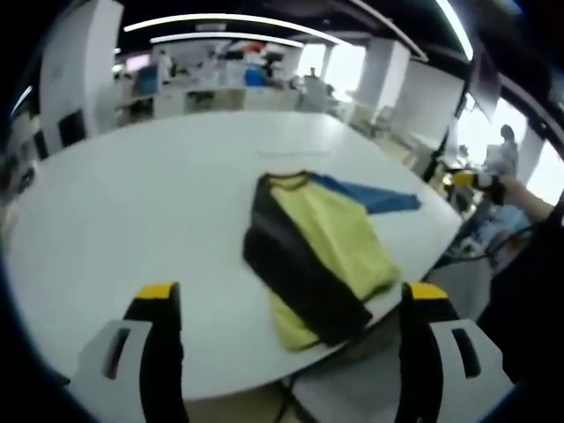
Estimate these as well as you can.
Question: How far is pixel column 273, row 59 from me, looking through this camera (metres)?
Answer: 4.01m.

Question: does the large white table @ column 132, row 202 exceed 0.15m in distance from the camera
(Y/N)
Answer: Y.

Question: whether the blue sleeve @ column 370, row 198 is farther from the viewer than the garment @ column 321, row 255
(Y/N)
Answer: Y.

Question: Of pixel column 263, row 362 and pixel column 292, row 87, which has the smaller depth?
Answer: Pixel column 263, row 362.

